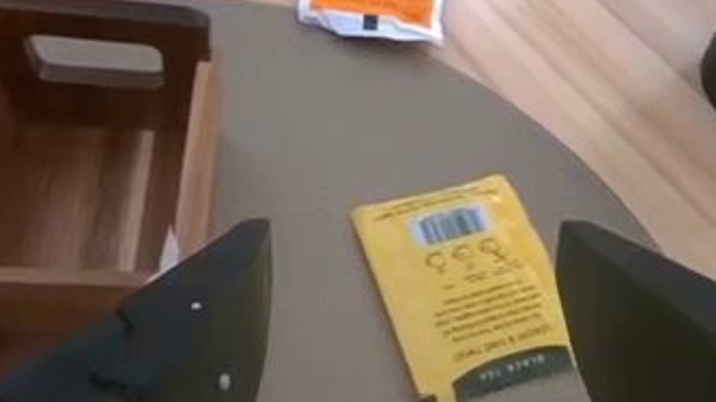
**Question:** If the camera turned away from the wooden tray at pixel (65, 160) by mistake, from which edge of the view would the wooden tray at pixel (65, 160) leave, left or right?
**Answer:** left

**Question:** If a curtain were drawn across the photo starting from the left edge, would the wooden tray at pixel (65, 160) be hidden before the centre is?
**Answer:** yes

